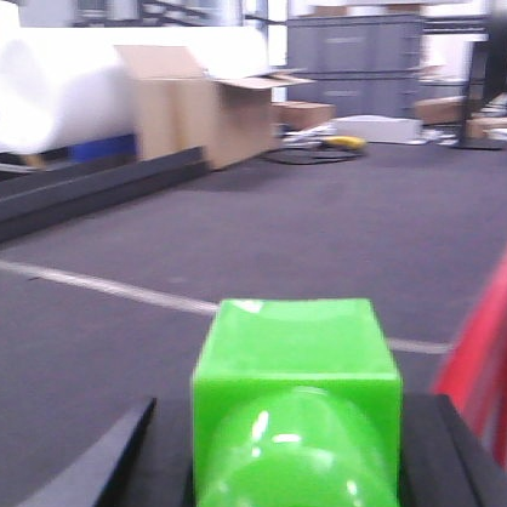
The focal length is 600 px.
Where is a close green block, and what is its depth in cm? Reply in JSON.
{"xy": [296, 381], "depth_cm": 9.5}
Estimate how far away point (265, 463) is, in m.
0.08
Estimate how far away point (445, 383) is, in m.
0.61
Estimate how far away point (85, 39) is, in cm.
181.8
